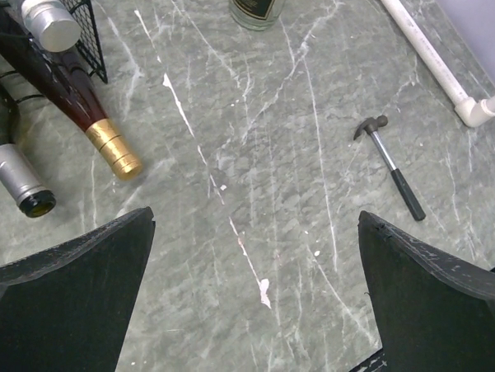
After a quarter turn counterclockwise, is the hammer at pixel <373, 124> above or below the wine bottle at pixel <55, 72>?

above

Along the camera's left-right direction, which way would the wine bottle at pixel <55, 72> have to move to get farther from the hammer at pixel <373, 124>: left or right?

left

